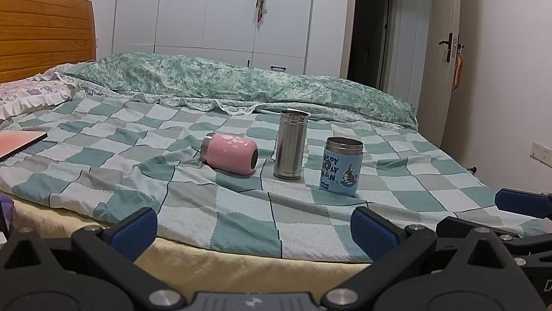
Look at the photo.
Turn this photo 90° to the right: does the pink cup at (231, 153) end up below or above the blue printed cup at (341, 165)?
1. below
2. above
2. above
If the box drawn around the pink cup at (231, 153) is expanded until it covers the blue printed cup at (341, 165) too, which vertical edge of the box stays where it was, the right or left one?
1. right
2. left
2. left
